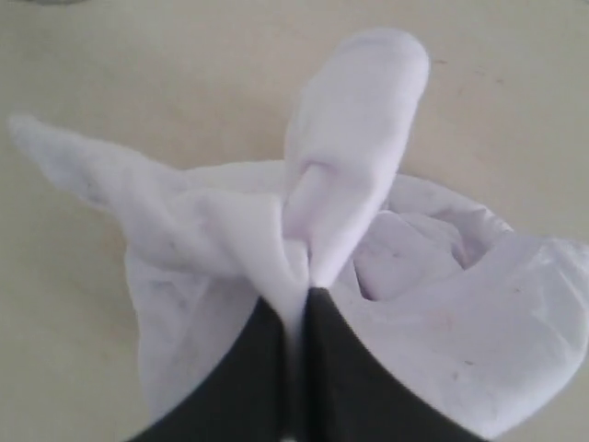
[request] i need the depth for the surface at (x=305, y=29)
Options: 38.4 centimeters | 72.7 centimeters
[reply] 38.4 centimeters
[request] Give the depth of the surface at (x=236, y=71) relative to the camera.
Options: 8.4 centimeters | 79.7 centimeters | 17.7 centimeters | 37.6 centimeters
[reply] 37.6 centimeters
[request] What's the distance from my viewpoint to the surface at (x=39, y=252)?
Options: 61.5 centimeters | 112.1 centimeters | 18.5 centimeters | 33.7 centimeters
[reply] 33.7 centimeters
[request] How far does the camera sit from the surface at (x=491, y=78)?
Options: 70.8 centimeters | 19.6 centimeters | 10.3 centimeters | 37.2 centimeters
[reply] 37.2 centimeters
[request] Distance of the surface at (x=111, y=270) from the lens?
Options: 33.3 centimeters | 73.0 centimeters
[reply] 33.3 centimeters
